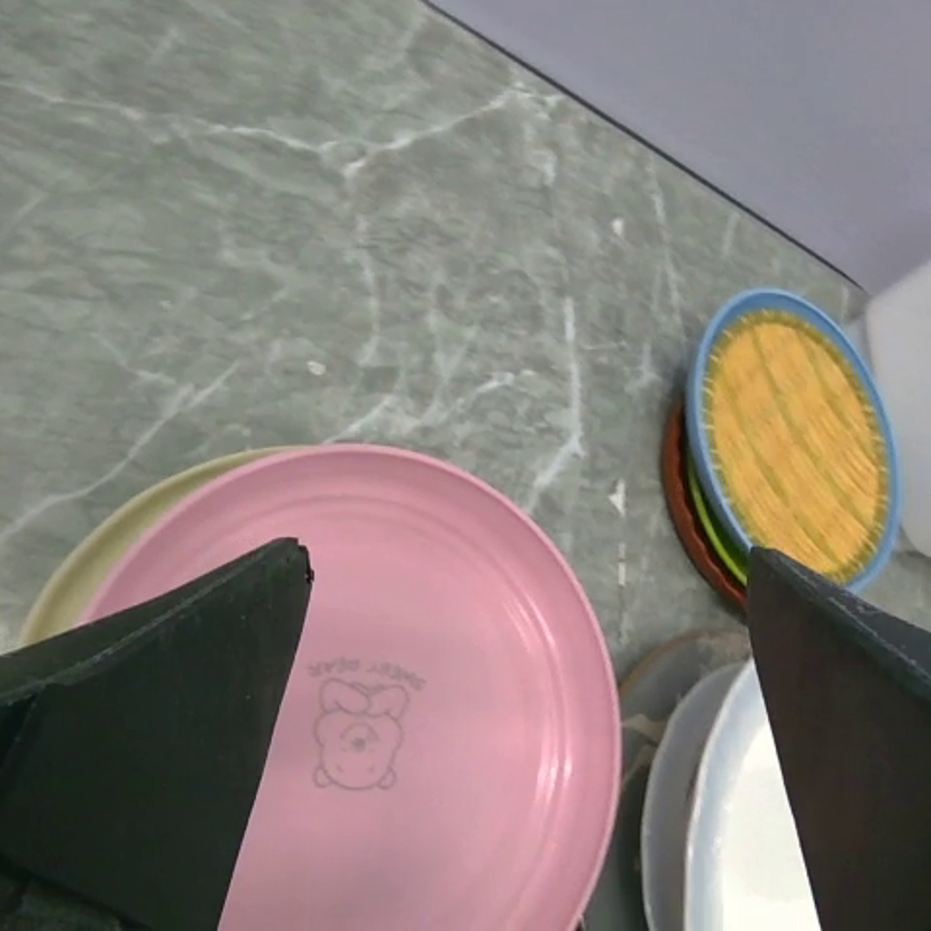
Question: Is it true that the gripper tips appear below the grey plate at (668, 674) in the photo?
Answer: No

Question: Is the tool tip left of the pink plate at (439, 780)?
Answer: No

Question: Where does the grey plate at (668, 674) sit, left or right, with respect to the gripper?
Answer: Right

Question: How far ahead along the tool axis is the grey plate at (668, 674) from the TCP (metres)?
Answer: 0.079 m

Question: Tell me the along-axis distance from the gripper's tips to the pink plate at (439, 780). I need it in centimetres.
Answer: 0.7 cm

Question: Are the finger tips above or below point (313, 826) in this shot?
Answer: Above

